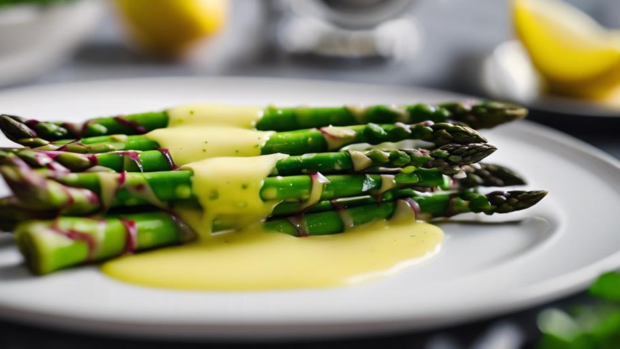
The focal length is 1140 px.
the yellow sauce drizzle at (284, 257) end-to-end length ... 4 inches
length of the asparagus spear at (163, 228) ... 7 inches
